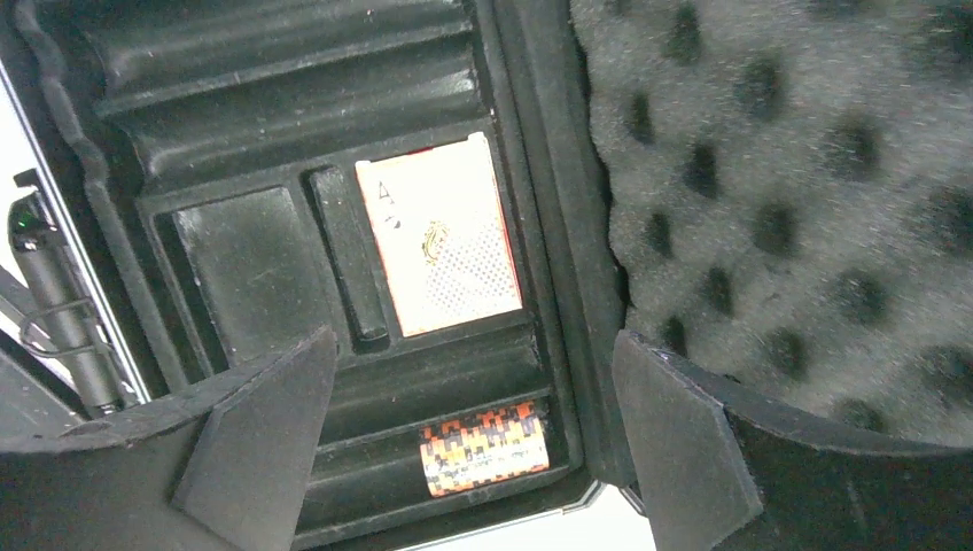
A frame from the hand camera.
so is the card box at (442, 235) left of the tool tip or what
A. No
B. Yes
B
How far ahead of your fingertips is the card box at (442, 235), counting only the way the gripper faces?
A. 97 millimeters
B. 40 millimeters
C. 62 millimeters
A
